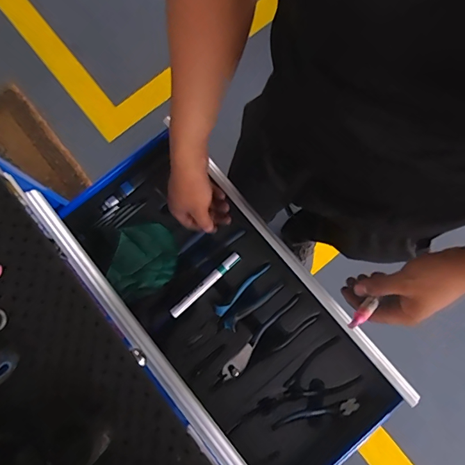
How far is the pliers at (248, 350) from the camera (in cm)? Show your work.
Edges: (221, 370), (299, 300)
Real span parallel to the image plane ~ 16.8 cm
Span in the image = sqrt((299 - 221)**2 + (370 - 300)**2) = 105 px
Focal length ~ 400 px
Distance from the camera = focal length * real span / span in the image = 400 * 16.8 / 105 = 64.0 cm
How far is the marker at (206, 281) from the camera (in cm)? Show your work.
Edges: (172, 315), (238, 254)
Real span parallel to the image plane ~ 14.8 cm
Span in the image = sqrt((238 - 172)**2 + (315 - 254)**2) = 90 px
Distance from the camera = focal length * real span / span in the image = 400 * 14.8 / 90 = 65.8 cm
